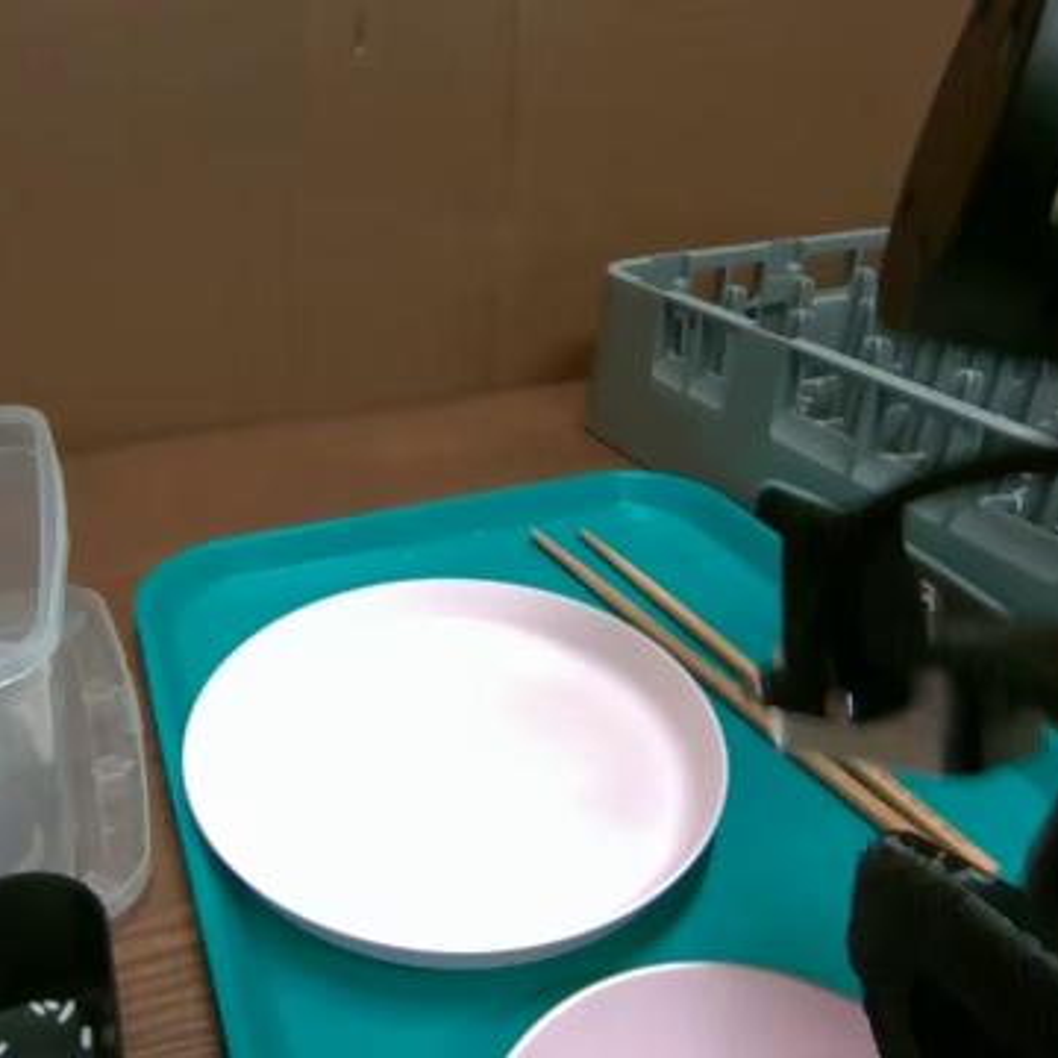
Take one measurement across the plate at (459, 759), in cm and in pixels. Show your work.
Actual size: about 18.3 cm
Edge pixels: (183, 772), (727, 772)
Size in pixels = 727 - 183 = 544 px
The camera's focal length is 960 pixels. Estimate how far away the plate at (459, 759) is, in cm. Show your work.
Depth = focal length * actual size / size in pixels = 960 * 18.3 / 544 = 32.3 cm
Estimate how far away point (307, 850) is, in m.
0.308
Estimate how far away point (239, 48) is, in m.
0.522
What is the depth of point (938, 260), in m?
0.129
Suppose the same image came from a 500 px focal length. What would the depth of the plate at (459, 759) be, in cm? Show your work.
Depth = focal length * actual size / size in pixels = 500 * 18.3 / 544 = 16.8 cm
